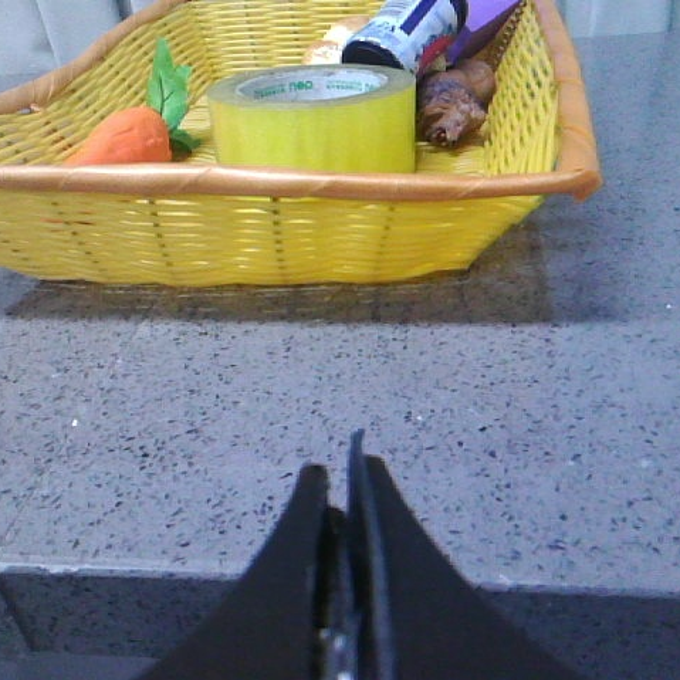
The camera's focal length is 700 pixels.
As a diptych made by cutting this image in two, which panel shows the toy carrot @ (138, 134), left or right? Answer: left
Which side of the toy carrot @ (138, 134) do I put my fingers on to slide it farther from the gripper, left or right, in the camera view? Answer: right
